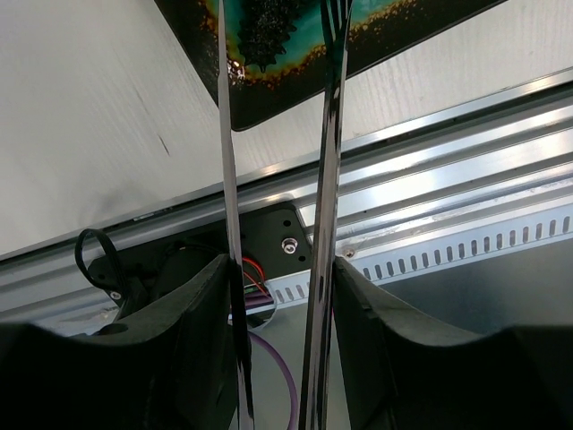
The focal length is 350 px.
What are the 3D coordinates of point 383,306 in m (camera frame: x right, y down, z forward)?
(0.025, 0.023, 0.089)

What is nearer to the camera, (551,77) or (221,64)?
(221,64)

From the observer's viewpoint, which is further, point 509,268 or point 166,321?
point 509,268

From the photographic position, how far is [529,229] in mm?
301

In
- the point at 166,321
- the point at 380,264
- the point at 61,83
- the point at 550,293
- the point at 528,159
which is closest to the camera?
the point at 166,321

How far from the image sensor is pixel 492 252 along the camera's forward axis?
315mm

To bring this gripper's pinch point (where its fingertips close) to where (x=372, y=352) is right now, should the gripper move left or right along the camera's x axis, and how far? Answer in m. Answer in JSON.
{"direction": "right", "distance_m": 0.021}

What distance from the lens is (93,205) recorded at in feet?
0.935

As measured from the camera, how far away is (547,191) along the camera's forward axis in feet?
0.916

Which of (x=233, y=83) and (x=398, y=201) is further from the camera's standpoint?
(x=398, y=201)

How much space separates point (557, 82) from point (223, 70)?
0.740ft

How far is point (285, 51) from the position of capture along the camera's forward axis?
0.204 metres

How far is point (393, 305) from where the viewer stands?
3.56 inches

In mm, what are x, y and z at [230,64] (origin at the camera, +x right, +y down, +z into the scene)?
(-34, -92, 207)

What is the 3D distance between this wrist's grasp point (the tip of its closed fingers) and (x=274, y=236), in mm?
151

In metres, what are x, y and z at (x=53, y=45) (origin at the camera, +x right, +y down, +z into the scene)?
(-0.148, -0.109, 0.218)

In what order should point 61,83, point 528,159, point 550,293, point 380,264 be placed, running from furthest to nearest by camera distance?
1. point 550,293
2. point 380,264
3. point 528,159
4. point 61,83

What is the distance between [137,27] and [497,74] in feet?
0.768

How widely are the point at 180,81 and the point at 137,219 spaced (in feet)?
0.432

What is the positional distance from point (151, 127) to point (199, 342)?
0.659 ft

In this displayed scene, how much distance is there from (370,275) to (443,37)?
0.668 feet

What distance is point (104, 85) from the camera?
23.2 cm

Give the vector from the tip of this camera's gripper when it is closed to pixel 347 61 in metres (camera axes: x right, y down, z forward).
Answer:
(0.038, -0.113, 0.057)

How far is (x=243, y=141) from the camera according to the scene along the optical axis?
0.837 ft

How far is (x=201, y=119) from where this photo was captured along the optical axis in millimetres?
246

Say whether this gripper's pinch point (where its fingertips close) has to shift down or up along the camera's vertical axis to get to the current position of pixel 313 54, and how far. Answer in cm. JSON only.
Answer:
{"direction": "up", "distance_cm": 11.7}

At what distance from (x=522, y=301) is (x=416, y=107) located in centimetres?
24.7
